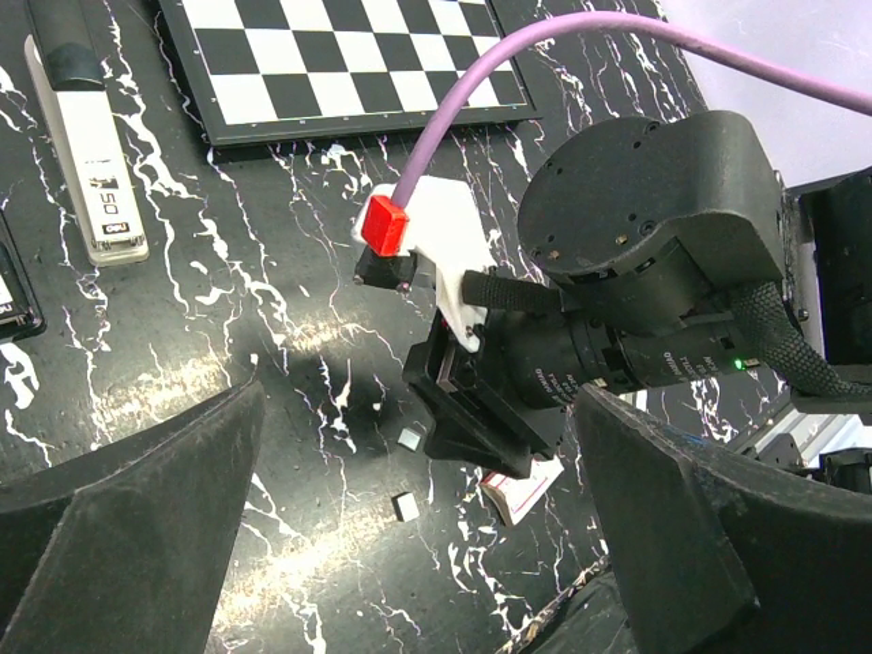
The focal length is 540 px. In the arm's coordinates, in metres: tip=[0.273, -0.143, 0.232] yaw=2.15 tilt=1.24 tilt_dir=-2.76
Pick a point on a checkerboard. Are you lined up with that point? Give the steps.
Checkerboard: pixel (277, 68)
Spot straight below the gripper: (245, 454)
Error right in the image ~ -0.013 m (measured parallel to the ground, though from here the point appears right of the landing spot)
Error up in the image ~ 0.267 m
Image right, in the arm's axes = (cos(yaw), sin(yaw)) = (cos(2.15), sin(2.15)) = (-0.547, 0.837)
Image up, in the arm's axes = (-sin(yaw), cos(yaw)) = (-0.837, -0.547)
Move = error right * image right + error up * image up = -0.013 * (-0.547, 0.837) + 0.267 * (-0.837, -0.547) = (-0.216, -0.157) m
Target = tip + move = (0.273, -0.143) + (-0.216, -0.157) = (0.057, -0.300) m
Distance to move = sqrt((-0.216)**2 + (-0.157)**2) = 0.267 m
Lined up (within 0.02 m)? 0.267 >= 0.02, so no
